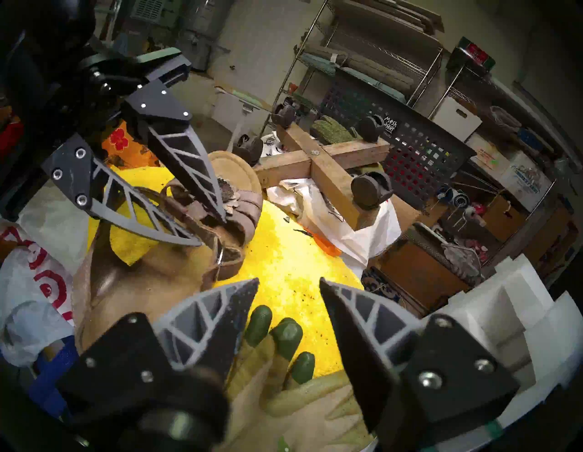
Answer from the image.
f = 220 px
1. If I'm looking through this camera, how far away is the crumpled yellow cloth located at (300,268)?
27.4 centimetres
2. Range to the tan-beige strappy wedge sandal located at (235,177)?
23.2 centimetres
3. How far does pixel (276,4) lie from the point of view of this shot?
242.3 centimetres
